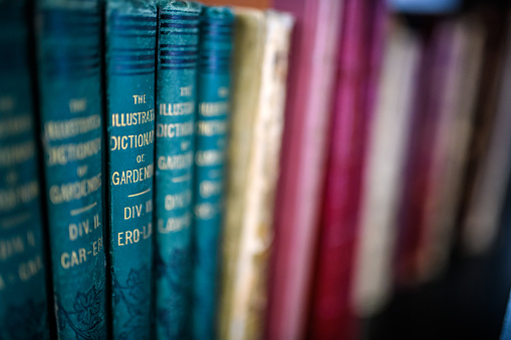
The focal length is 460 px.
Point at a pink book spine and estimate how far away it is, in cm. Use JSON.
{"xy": [422, 155], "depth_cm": 41.5}
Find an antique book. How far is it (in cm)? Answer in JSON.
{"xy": [385, 170], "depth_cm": 38.9}
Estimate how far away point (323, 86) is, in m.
0.301
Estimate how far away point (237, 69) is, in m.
0.277
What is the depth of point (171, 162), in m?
0.247
